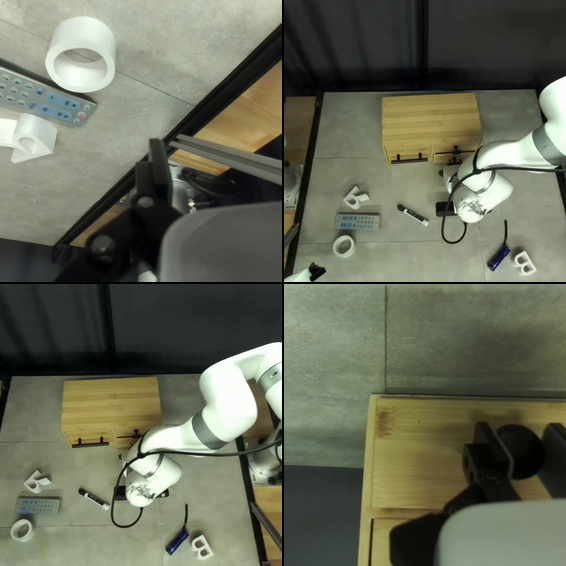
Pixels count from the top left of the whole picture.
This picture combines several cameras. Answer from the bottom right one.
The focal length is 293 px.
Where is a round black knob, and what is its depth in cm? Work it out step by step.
Location: (522, 451)
Edge pixels: (515, 424), (532, 475)
Apparent size = √((532 - 515)² + (475 - 424)²) = 54 px
True size ≈ 2.9 cm
Depth = focal length · true size / apparent size = 293 · 2.9 / 54 = 15.7 cm
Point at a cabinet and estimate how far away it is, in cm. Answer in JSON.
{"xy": [424, 454], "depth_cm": 18.3}
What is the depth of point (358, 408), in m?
0.242
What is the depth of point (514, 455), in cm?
15.6
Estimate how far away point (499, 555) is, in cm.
6.8
